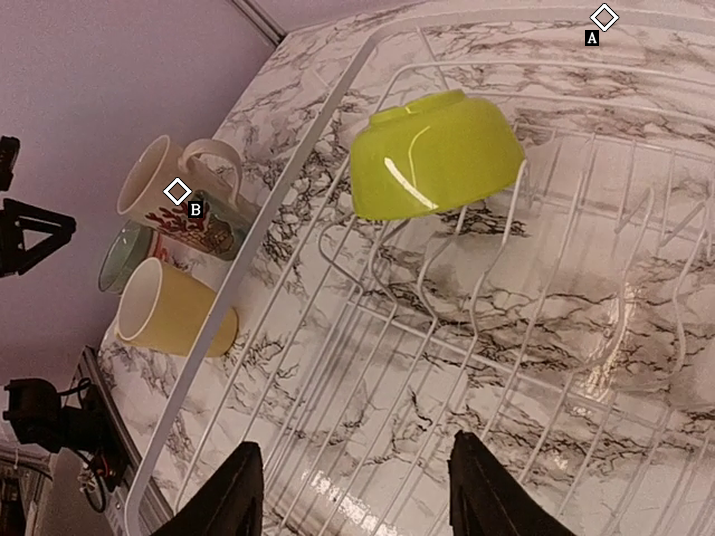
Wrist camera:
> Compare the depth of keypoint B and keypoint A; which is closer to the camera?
Looking at keypoint B and keypoint A, the camera sits closer to keypoint A.
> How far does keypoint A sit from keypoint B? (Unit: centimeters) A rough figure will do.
The Euclidean distance from keypoint B to keypoint A measures 36cm.
